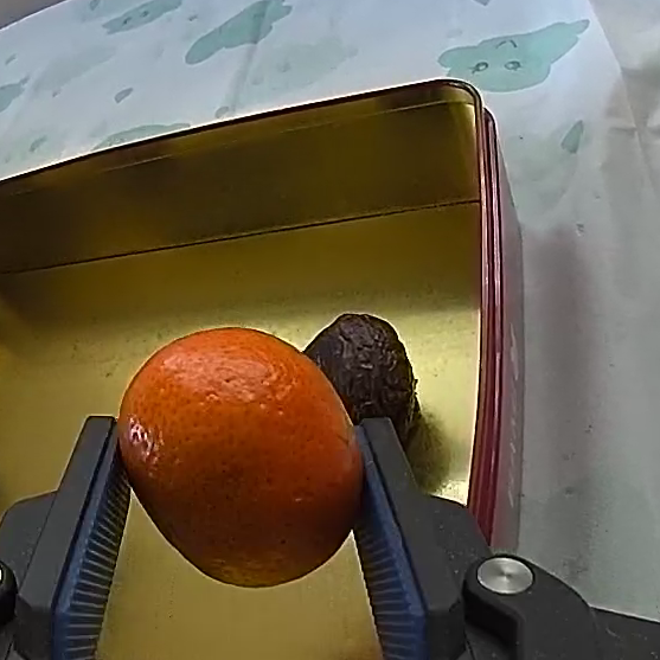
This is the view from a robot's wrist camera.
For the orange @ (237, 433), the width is three centimetres.
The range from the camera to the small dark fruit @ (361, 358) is seventeen centimetres.
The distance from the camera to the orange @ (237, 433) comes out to ten centimetres.
